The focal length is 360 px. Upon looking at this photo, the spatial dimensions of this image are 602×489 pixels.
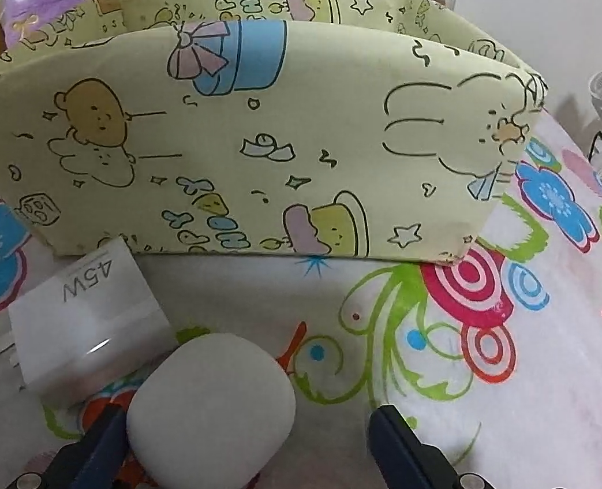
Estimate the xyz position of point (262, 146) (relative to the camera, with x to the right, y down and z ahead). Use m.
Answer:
(-0.011, -0.029, 0.102)

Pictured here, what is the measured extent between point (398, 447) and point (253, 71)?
0.343 ft

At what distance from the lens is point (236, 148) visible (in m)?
0.102

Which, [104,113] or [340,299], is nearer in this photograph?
[104,113]

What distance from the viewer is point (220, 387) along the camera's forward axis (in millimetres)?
99

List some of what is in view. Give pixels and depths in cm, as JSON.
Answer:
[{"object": "flowered bench", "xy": [541, 381], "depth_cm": 12.7}]

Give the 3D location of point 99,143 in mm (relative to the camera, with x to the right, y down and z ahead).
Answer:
(-59, -34, 94)

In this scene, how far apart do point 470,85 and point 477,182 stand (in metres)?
0.039

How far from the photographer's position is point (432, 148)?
0.104 meters

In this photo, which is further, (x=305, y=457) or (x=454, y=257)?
(x=454, y=257)

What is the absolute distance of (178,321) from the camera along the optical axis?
0.132 m

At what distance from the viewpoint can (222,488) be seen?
3.24 inches

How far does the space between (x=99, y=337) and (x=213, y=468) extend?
0.184ft

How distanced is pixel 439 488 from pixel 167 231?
12.5cm

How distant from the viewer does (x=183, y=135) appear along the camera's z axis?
0.096 m

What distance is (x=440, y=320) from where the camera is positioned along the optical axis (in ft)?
0.466

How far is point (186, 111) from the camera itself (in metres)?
0.089

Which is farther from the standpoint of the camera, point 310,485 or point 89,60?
point 310,485
